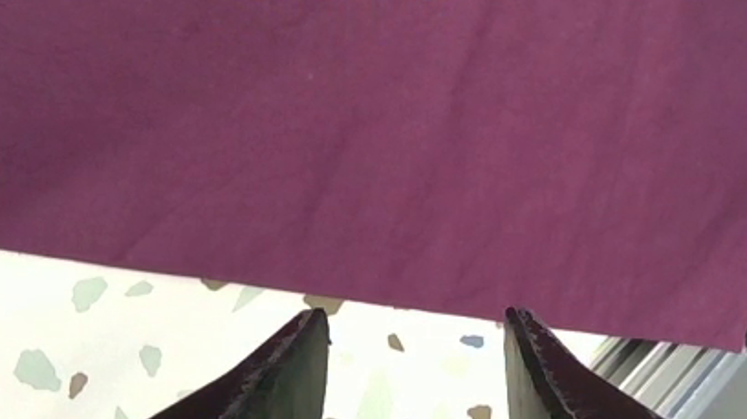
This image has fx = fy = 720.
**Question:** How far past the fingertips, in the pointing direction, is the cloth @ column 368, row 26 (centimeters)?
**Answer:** Estimated 14.1cm.

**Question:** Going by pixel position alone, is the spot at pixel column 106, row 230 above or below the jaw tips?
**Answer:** In the shot, the spot at pixel column 106, row 230 is above the jaw tips.

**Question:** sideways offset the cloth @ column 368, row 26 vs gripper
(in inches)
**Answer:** My estimate is 0.9in left.

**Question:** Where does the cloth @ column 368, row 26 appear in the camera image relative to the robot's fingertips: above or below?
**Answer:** In the camera image, the cloth @ column 368, row 26 is above the robot's fingertips.

